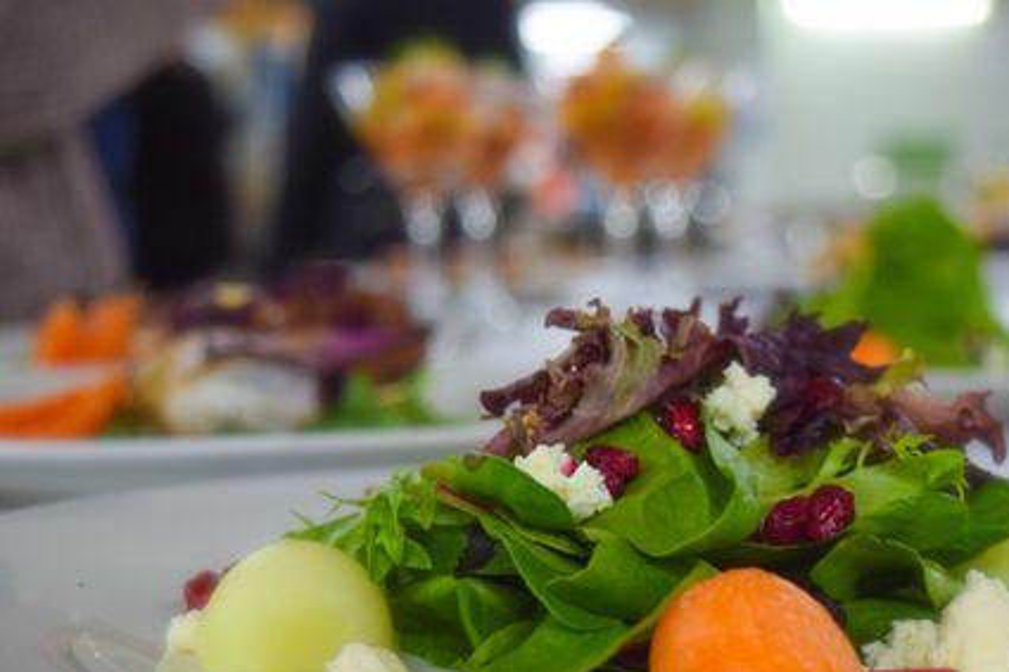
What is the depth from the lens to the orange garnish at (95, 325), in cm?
51.4
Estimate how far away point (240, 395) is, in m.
0.423
